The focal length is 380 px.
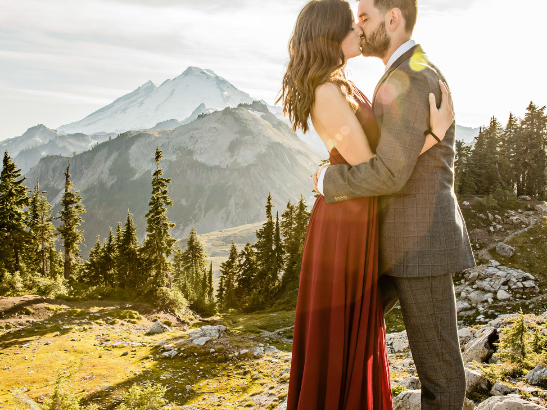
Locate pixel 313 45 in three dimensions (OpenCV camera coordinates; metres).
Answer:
(0.36, -1.44, 3.43)

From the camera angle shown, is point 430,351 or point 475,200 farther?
point 475,200

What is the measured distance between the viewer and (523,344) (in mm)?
12757

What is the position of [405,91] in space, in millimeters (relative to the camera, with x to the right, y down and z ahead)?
(1065, -919, 3076)

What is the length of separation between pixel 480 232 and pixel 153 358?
33.4 meters

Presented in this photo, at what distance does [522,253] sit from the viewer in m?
35.6

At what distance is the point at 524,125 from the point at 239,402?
57037 mm

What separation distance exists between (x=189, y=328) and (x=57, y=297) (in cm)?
1461

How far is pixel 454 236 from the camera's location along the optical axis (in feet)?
10.9

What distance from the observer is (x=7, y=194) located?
135 feet

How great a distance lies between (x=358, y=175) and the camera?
3.14m

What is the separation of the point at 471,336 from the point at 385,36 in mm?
20512

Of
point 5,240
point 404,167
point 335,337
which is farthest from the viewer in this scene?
point 5,240

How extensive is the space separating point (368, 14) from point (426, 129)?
1.28 meters

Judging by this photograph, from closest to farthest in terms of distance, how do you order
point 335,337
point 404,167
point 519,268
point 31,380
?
point 404,167 → point 335,337 → point 31,380 → point 519,268

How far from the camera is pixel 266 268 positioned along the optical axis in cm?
5661

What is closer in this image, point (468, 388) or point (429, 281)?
point (429, 281)

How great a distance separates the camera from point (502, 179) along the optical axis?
53.3m

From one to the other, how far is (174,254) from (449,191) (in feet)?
206

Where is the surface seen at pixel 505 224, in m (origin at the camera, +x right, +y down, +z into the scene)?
(24.90, 2.03, 41.40)

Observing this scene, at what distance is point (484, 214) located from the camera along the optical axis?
42.6 metres

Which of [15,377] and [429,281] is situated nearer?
[429,281]

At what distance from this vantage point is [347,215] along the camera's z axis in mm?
3562
